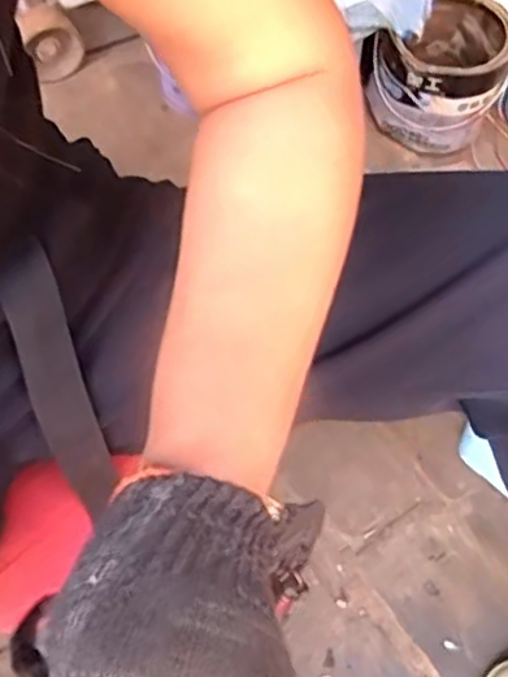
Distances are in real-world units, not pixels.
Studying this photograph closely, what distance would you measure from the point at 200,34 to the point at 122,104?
2.652 ft

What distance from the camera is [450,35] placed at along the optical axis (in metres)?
1.022

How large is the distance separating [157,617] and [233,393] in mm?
81

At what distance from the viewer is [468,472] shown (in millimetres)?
798

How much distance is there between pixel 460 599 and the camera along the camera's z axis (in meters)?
0.742

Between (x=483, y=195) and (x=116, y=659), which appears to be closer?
(x=116, y=659)

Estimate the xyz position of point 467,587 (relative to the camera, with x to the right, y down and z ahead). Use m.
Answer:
(0.203, 0.235, 0.747)

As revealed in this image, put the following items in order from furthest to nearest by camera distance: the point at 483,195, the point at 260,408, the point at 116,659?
the point at 483,195 → the point at 260,408 → the point at 116,659

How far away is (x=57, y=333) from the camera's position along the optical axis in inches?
17.44

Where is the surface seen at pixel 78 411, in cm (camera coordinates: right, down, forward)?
(-10.3, 4.2, 47.2)

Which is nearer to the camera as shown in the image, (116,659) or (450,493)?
(116,659)

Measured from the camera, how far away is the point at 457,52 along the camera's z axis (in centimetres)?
103.1

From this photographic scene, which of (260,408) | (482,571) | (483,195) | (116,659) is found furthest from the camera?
(482,571)

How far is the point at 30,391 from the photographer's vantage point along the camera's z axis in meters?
0.451

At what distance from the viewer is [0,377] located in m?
0.433

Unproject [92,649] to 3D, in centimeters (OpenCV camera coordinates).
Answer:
(-3.8, 7.3, 19.3)

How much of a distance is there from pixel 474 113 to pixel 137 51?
0.465 metres

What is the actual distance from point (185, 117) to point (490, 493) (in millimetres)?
615

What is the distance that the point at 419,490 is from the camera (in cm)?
79.9

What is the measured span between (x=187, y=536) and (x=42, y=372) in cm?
25.3

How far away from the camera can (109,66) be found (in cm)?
107.0

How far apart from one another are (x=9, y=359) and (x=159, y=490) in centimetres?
22.9
